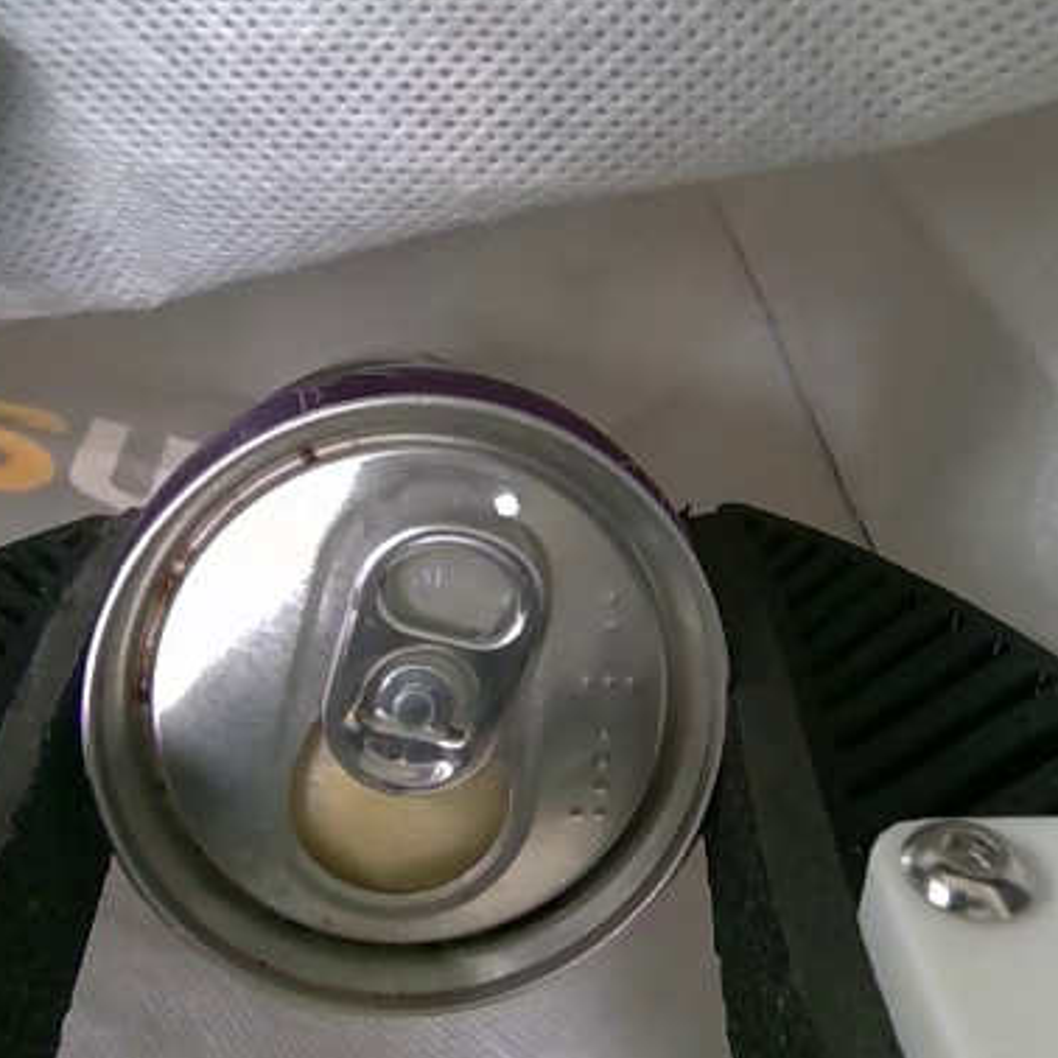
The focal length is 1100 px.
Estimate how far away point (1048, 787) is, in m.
0.076
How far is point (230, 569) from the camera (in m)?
0.092
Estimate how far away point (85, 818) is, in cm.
9.5
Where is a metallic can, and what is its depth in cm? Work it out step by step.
Location: (407, 659)
Edge pixels: (308, 992), (510, 387)
Apparent size = √((510 − 308)² + (992 − 387)²) = 638 px
Physical size ≈ 5.4 cm
Distance from the camera = focal length × physical size / apparent size = 1100 × 5.4 / 638 = 9.3 cm
